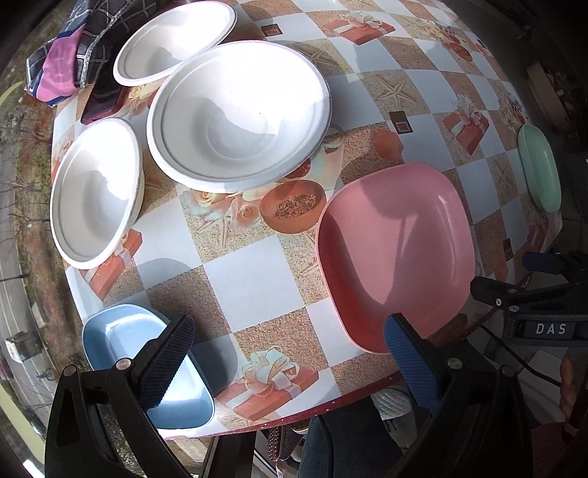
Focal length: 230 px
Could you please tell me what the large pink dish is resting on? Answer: The pink dish is on the table with the checkered covering.
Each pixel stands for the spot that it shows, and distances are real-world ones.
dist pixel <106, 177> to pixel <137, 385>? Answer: ~20.8 cm
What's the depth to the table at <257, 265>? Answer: ~17.2 cm
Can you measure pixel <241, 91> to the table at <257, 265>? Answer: ~15.4 cm
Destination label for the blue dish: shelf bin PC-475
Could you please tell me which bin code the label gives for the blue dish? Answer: Shelf bin PC-475
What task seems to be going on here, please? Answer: It looks like grippers are being used to handle or arrange empty dishes on a table.
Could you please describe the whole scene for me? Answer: A table with a patterned, checkered covering holds several empty dishes, including white ones, a pink one, a blue one and a green one at the edge. Black gripper fingers reach in from the bottom of the view, and another dark device marked DAS is at the right. Some plaid fabric is visible at the top left, and a window or glass pane seems to show an outdoor view along the left side.
